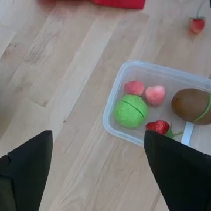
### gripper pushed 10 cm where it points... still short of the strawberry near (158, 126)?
yes

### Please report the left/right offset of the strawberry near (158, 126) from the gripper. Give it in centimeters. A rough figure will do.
11 cm to the right.

